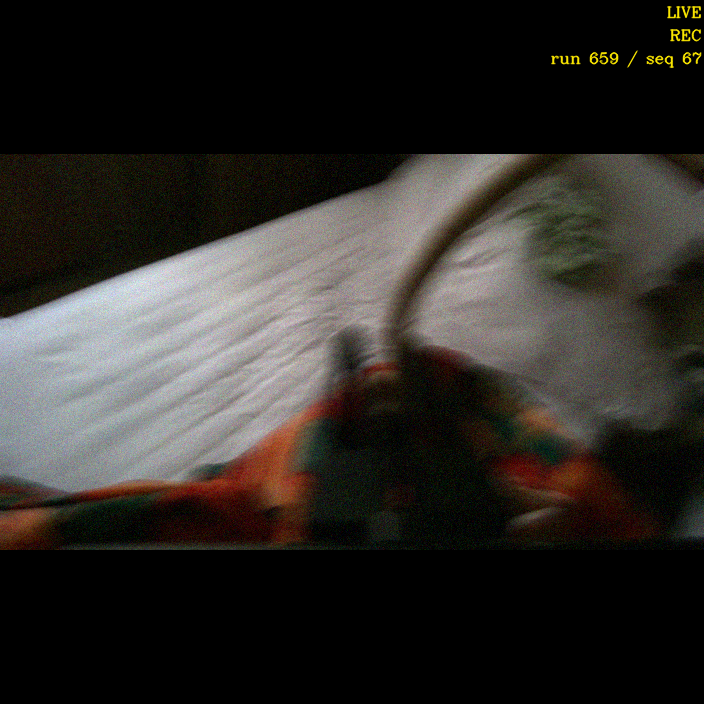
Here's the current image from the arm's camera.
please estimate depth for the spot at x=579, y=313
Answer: It's 92.9 centimeters away.
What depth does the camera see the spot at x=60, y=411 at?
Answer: It's about 70.7 centimeters away.
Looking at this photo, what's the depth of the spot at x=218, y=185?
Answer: About 160.0 centimeters from the camera.
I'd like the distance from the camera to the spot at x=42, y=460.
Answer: About 65.6 centimeters from the camera.
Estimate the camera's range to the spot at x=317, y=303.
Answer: Estimated at 102.7 centimeters.
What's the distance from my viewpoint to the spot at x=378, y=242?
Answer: It's 122.9 centimeters away.
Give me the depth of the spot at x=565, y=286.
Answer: 92.3 centimeters, roughly.
